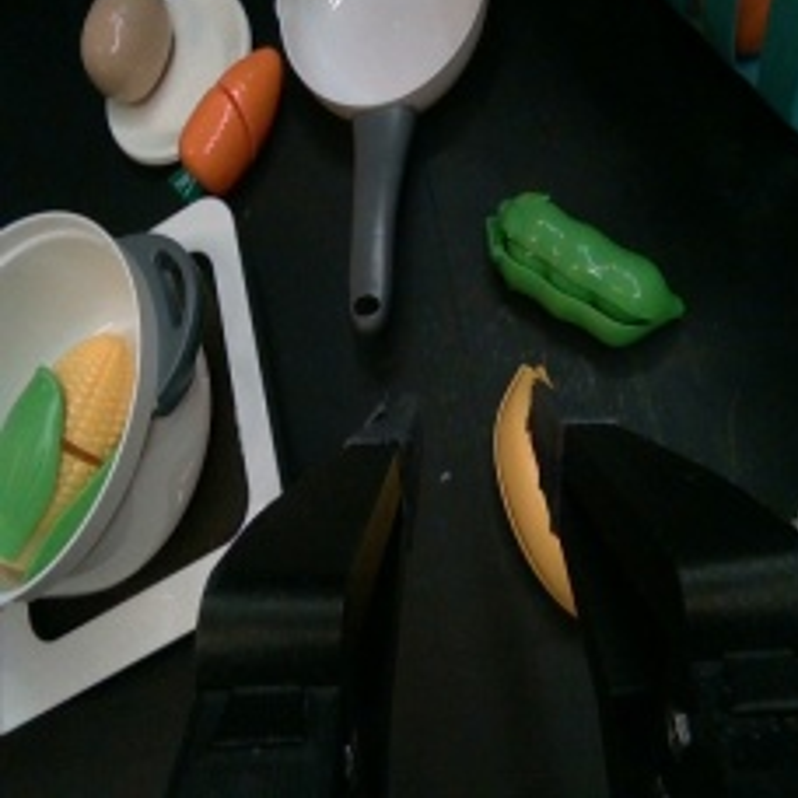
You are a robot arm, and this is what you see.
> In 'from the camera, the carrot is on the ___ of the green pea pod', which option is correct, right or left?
left
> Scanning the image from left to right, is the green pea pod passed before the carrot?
no
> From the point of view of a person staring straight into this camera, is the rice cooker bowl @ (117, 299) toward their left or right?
right
